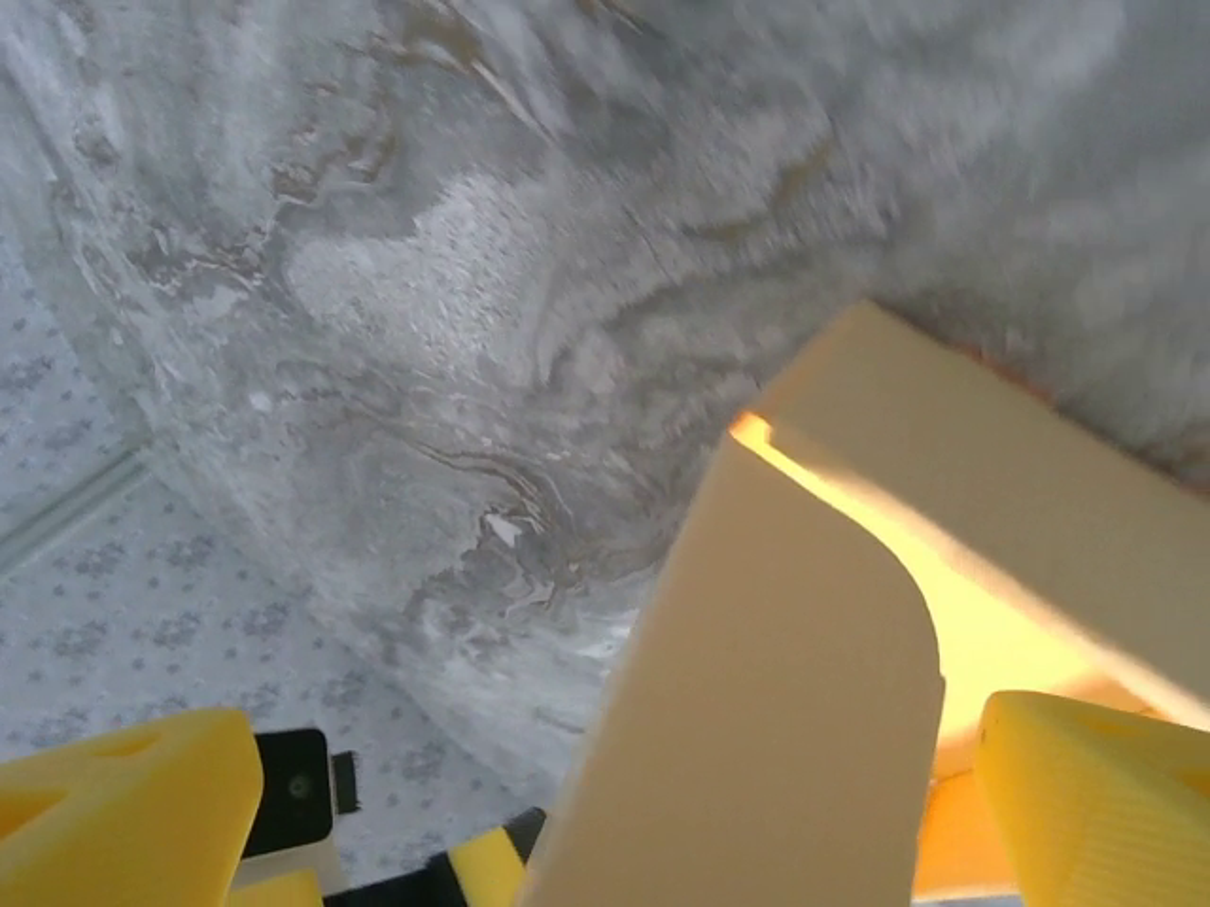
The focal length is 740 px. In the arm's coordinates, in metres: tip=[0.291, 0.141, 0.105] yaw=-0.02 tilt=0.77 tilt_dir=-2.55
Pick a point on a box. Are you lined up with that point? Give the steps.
Box: at (795, 683)
Where the gripper would land if lowered vertically: (615, 733)
Error right in the picture ≈ 0.015 m
Error up in the picture ≈ 0.004 m
Picture right, in the arm's axes = (cos(yaw), sin(yaw)) = (cos(-0.02), sin(-0.02)) = (1.000, -0.020)
Picture up, in the arm's axes = (-sin(yaw), cos(yaw)) = (0.020, 1.000)
Move = error right * picture right + error up * picture up = 0.015 * (1.000, -0.020) + 0.004 * (0.020, 1.000) = (0.015, 0.004) m
Goal = tip + move = (0.291, 0.141) + (0.015, 0.004) = (0.306, 0.145) m
Distance to move = sqrt(0.015^2 + 0.004^2) = 0.016 m
Lined up (within 0.02 m)? 0.016 < 0.02, so yes
